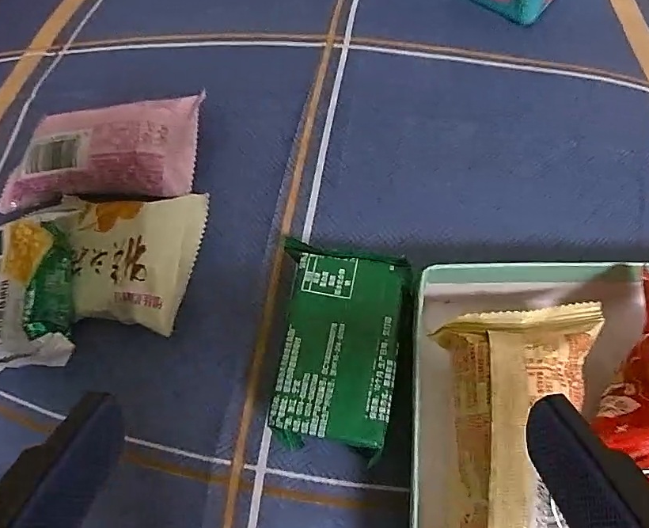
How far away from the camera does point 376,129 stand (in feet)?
0.772

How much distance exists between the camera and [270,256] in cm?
21.1

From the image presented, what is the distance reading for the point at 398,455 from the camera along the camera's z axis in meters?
0.174

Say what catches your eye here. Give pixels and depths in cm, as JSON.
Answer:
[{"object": "shallow mint-rimmed tray", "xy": [629, 271], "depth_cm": 17.1}, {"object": "cream packet", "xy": [134, 280], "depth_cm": 18.5}, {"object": "beige wrapped bar", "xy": [510, 407], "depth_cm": 13.9}, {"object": "blue plaid cloth", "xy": [471, 138], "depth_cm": 23.0}, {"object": "green packet", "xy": [340, 351], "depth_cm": 16.8}, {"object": "pink packet", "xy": [111, 161], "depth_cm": 20.4}]

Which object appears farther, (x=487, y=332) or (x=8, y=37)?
(x=8, y=37)

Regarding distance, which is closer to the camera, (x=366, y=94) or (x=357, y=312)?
(x=357, y=312)

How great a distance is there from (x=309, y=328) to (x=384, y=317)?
27mm

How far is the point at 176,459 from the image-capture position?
178 mm

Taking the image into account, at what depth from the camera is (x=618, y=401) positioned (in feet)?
0.492

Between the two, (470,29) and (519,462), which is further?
(470,29)

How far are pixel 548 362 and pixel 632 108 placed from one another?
18.9 centimetres

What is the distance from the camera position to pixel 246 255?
212mm

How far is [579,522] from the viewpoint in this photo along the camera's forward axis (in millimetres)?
75

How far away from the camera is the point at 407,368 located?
0.600 feet

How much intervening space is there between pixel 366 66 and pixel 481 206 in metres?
0.105

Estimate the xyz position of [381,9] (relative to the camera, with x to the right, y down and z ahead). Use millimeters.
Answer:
(37, -161, 278)

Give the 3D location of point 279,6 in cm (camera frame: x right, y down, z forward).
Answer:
(-2.9, -16.6, 28.4)

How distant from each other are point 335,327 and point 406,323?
0.027m
